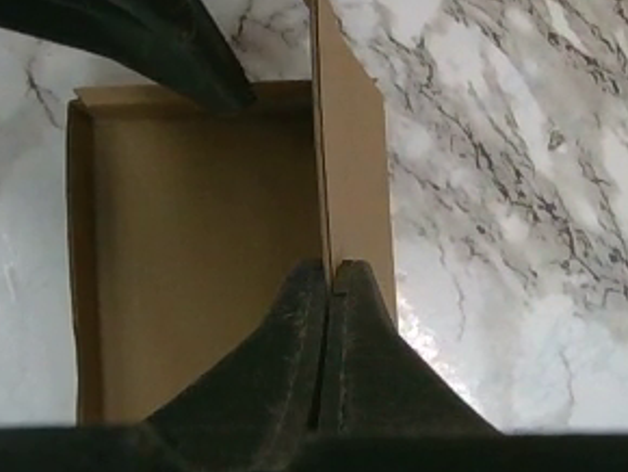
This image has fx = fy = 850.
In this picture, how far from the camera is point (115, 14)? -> 152 millimetres
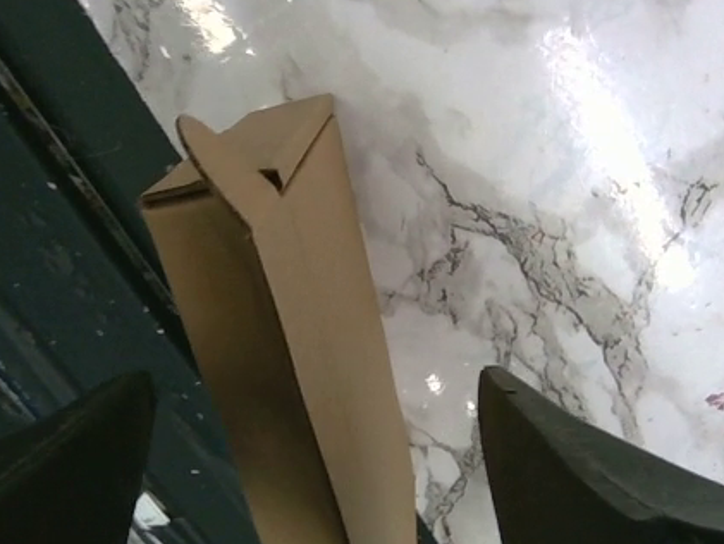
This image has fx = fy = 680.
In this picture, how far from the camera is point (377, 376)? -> 189 millimetres
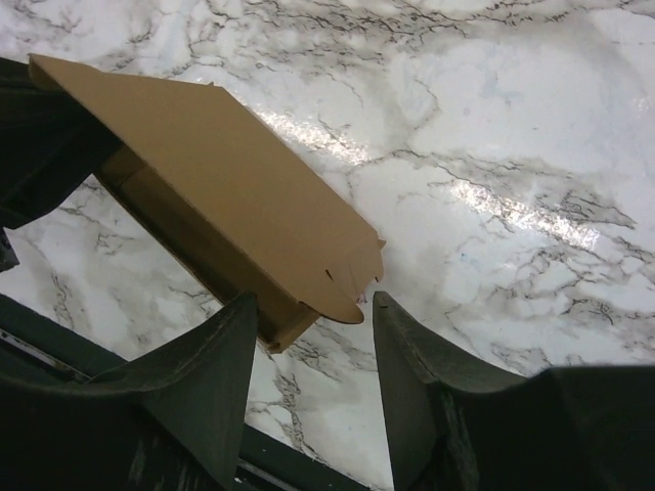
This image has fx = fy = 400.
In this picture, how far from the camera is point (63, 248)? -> 277 millimetres
